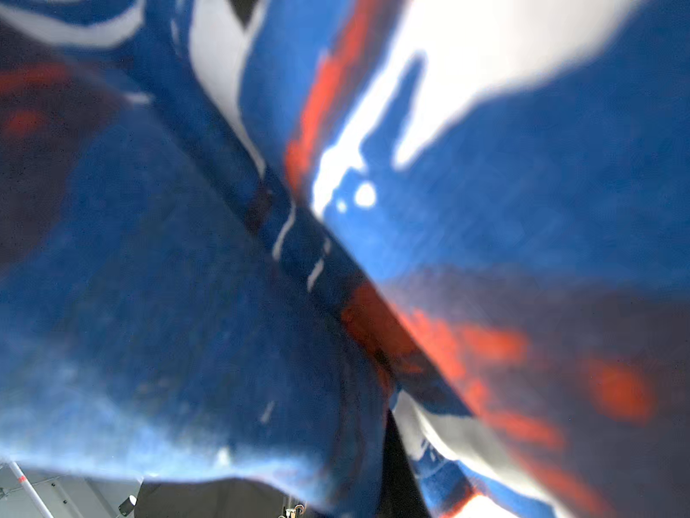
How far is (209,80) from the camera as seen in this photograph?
54mm

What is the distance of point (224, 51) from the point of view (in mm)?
50

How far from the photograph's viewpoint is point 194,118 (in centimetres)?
5.7

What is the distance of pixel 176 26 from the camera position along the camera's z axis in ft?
0.17

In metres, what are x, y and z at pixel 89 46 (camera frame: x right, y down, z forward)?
(-0.043, -0.034, 0.052)

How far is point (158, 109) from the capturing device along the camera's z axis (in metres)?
0.06

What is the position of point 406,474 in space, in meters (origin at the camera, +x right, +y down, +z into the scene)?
(0.014, 0.046, 0.066)

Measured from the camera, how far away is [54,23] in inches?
2.01

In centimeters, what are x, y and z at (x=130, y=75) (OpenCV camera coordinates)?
(-3.8, -3.1, 5.5)

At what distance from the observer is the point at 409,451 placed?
0.318 feet

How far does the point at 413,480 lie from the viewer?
64 millimetres

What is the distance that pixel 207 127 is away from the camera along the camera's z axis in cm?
5.7
